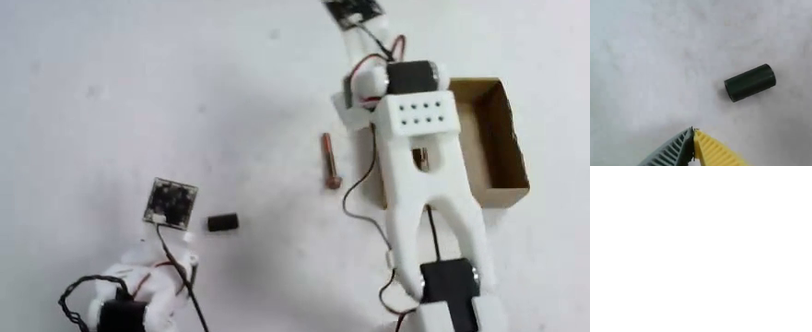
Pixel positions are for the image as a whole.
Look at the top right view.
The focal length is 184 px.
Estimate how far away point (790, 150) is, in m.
0.13
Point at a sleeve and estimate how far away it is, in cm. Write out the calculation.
Location: (750, 82)
Endpoints: (727, 92), (774, 73)
Apparent size = √((774 − 727)² + (92 − 73)²) = 51 px
Actual size ≈ 3.6 cm
Depth = focal length × actual size / apparent size = 184 × 3.6 / 51 = 13.0 cm
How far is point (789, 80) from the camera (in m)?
0.14
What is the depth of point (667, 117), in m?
0.15
